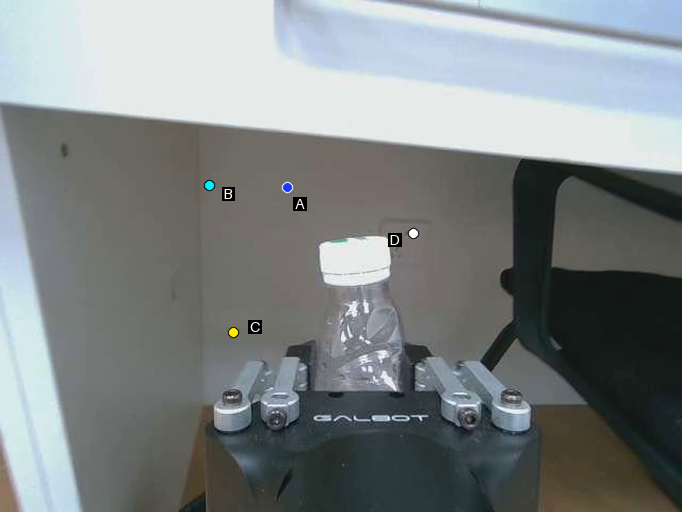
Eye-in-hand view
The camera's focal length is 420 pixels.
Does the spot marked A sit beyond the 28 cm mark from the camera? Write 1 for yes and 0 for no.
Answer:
1
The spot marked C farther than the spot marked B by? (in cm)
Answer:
9.5
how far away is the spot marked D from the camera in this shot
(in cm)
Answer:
71.2
